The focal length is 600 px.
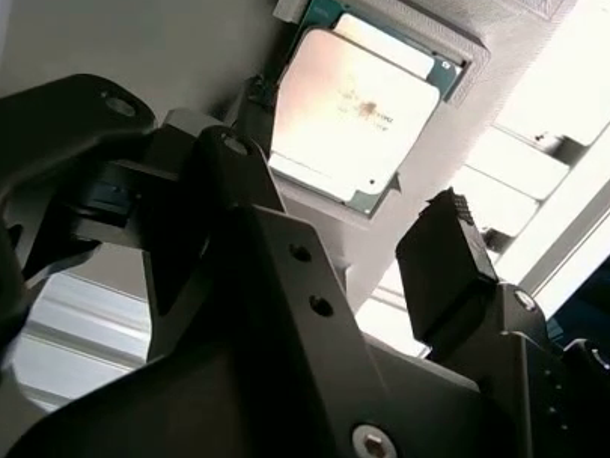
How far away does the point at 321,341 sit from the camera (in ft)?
0.259

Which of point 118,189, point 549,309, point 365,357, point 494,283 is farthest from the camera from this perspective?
point 549,309

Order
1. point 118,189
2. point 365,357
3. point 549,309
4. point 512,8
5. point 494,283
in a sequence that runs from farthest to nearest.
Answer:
1. point 549,309
2. point 512,8
3. point 494,283
4. point 118,189
5. point 365,357

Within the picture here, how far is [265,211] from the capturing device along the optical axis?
100mm

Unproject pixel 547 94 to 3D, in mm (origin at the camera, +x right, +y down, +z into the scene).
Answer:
(77, -42, 191)

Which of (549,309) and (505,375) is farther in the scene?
(549,309)

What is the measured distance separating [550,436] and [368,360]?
3.1 cm

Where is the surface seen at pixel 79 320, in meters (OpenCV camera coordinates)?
(-0.092, 0.037, 0.242)

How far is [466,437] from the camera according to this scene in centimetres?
8.6

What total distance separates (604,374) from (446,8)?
10.8cm

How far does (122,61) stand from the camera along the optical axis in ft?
0.589

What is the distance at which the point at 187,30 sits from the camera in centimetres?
17.5

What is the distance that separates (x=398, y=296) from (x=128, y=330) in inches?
4.38

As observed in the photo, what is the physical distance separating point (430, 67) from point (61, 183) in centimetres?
10.7

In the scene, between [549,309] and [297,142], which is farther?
[549,309]

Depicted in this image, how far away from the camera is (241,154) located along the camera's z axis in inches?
4.69

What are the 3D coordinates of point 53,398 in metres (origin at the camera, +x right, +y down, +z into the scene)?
(-0.115, 0.077, 0.267)

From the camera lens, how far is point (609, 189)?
0.209 meters

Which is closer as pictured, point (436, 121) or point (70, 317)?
point (436, 121)

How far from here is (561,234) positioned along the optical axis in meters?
0.219

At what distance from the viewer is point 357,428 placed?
69 mm

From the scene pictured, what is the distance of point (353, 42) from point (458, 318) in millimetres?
78

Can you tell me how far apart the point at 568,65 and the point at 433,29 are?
0.052m
